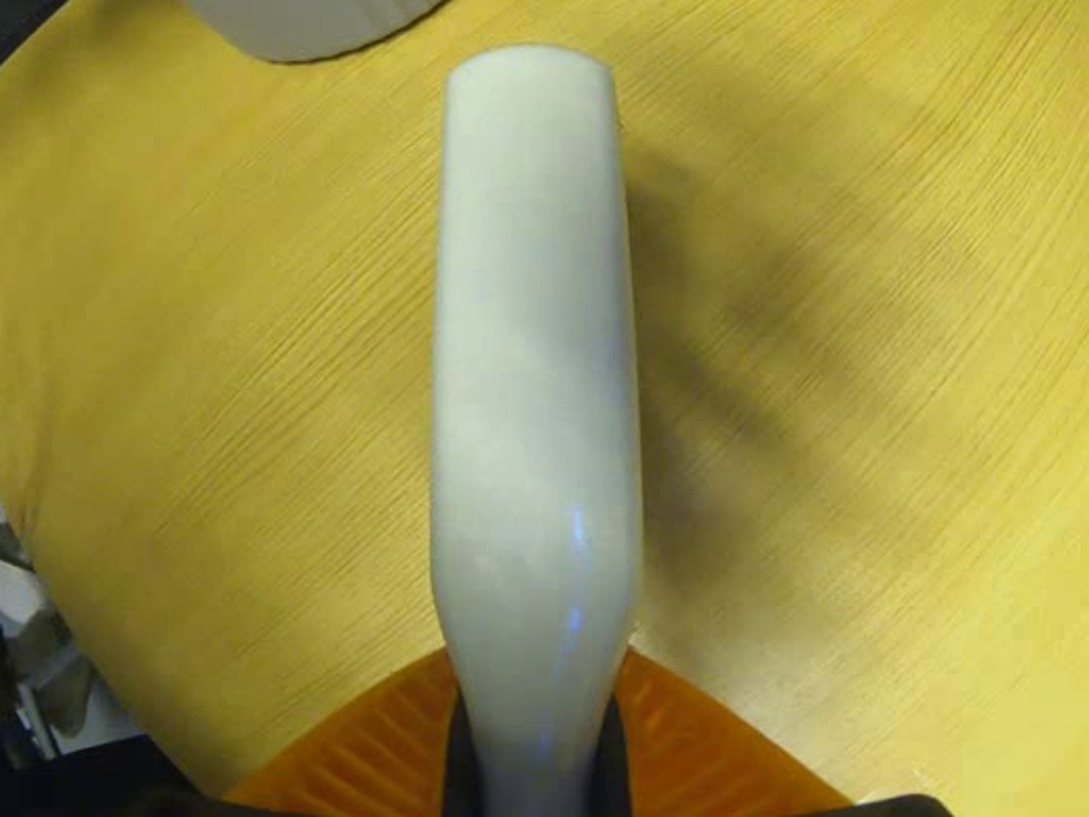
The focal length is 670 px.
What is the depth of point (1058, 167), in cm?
23.6
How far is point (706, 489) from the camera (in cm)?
25.2
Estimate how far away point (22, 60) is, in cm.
41.1
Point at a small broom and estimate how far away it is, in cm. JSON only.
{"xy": [536, 394], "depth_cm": 10.8}
